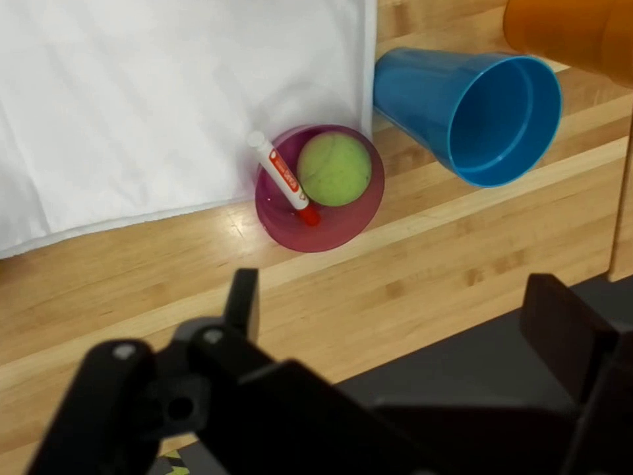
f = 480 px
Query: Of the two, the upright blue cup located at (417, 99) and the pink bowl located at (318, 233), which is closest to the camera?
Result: upright blue cup
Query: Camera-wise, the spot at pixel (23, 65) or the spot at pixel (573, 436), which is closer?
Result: spot at pixel (573, 436)
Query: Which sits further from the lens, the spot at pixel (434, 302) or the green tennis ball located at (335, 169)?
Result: spot at pixel (434, 302)
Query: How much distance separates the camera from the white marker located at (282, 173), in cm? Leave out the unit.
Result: 38.9
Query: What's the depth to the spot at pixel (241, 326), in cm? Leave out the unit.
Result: 12.3
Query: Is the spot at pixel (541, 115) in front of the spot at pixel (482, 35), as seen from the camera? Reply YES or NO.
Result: YES.
